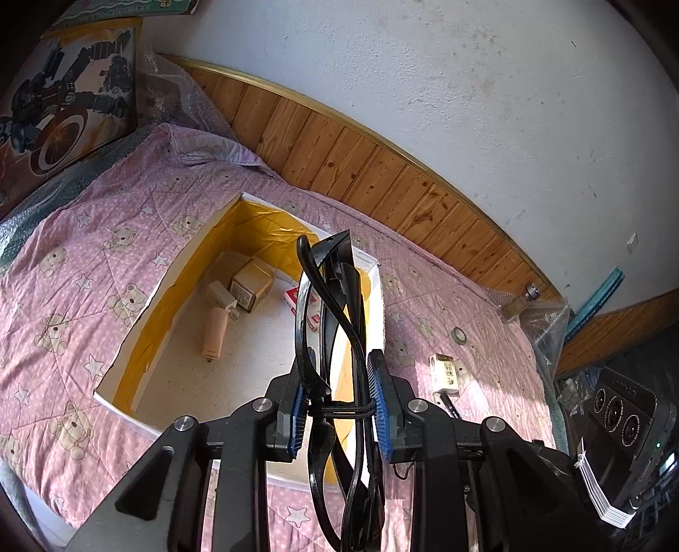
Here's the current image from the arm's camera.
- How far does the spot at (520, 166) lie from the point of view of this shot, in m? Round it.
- About 0.55 m from the camera.
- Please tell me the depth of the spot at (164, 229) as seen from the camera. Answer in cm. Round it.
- Roughly 36 cm.
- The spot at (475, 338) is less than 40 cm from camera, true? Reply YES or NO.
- NO
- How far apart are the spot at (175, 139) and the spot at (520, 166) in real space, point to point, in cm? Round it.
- Roughly 90 cm.
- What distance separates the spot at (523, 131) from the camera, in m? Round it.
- I'd estimate 0.48 m.
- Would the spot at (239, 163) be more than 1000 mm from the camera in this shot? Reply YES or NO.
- NO
